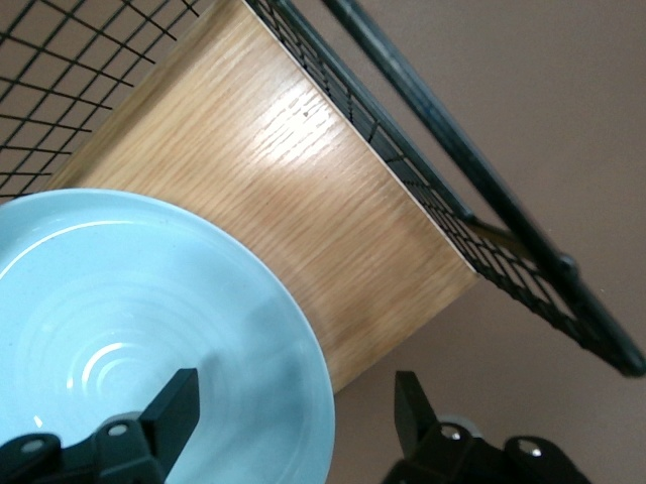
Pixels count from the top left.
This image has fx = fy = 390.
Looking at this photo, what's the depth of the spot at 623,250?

About 0.312m.

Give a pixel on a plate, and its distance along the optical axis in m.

121,343, 0.172m

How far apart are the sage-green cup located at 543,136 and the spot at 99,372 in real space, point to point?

No sage-green cup in view, so I can't say.

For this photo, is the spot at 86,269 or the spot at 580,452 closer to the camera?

The spot at 86,269.

